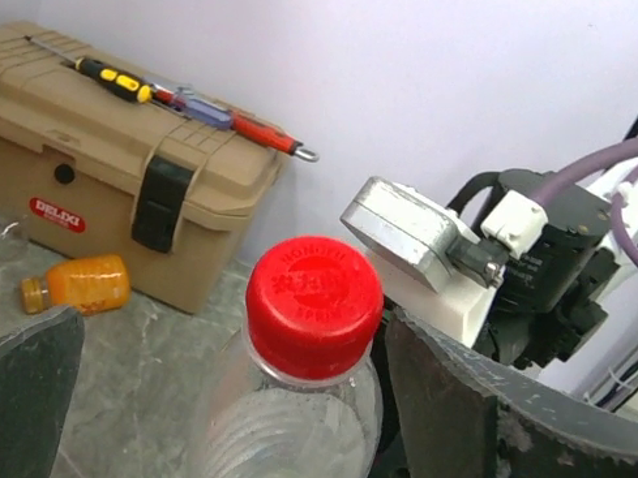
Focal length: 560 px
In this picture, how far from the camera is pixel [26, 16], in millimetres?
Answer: 795mm
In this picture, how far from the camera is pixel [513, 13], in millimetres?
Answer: 719mm
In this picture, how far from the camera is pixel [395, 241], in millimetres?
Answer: 220mm
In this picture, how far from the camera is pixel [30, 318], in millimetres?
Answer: 601mm
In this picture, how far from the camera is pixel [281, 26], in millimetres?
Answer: 763mm
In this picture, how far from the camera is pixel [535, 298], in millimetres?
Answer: 292mm
